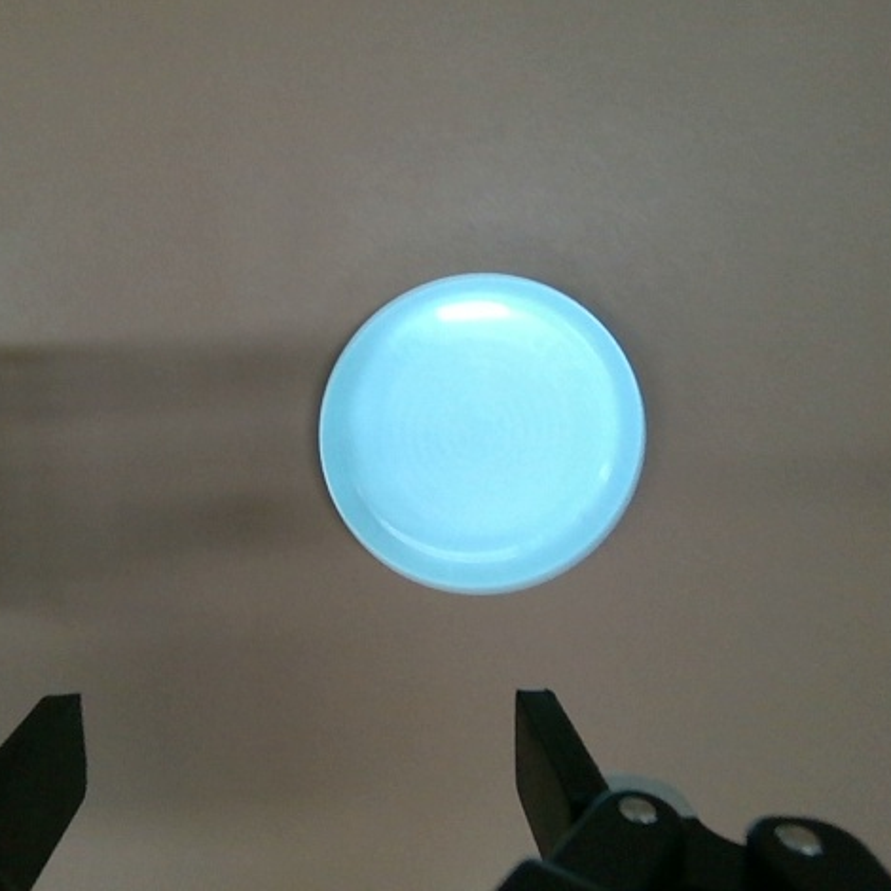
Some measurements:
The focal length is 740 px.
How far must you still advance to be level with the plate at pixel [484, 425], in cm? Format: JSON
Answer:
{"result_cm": 28}
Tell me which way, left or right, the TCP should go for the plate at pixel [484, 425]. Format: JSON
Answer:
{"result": "right"}
